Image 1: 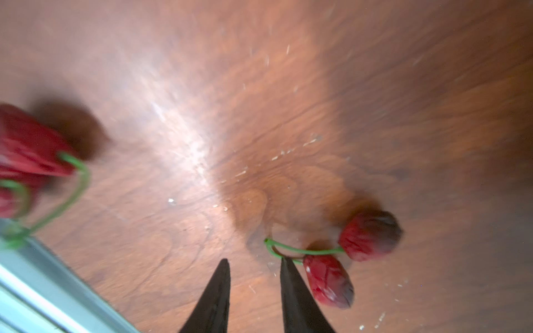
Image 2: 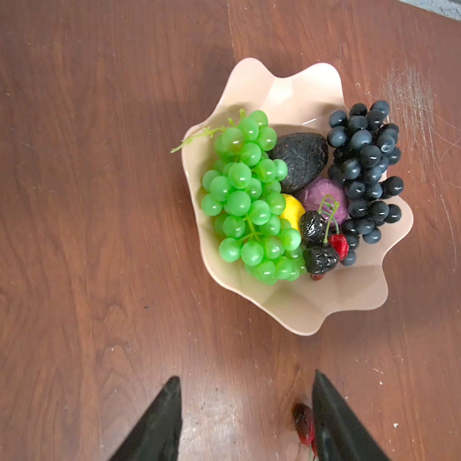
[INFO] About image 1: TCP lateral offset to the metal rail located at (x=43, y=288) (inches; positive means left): +6
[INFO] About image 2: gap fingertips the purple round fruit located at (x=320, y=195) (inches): 8
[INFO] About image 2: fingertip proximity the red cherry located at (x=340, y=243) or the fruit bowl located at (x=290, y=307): fruit bowl
